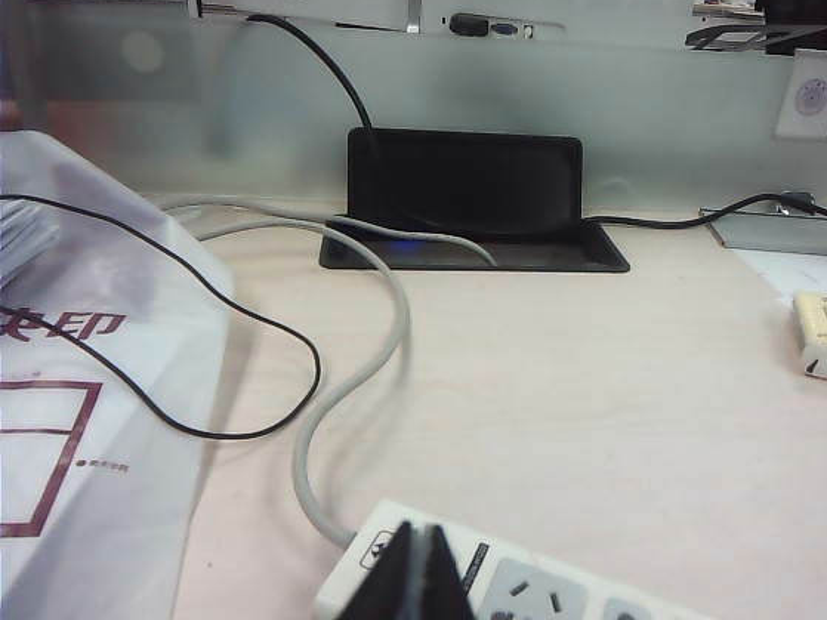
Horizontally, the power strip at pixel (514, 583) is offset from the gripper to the right.
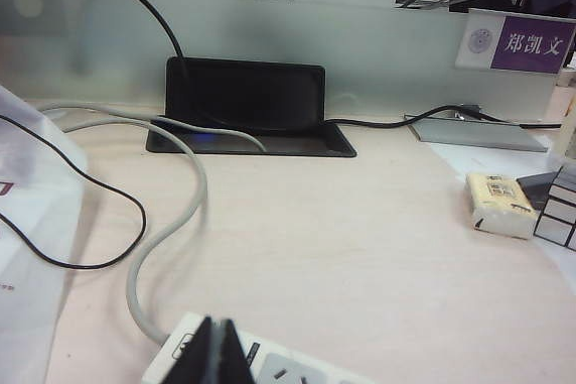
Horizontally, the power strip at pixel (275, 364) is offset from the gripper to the right.
